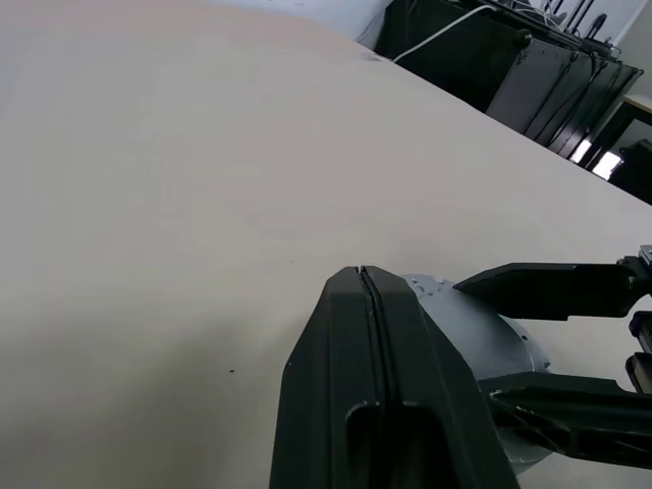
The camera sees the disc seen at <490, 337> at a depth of 17.3 centimetres.
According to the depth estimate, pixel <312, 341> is 6.8 centimetres from the camera.
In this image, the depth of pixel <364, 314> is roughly 7.1 centimetres.
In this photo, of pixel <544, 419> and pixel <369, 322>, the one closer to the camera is pixel <369, 322>.
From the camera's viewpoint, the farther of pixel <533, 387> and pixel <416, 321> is pixel <533, 387>.
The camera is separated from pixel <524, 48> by 86.7 centimetres.
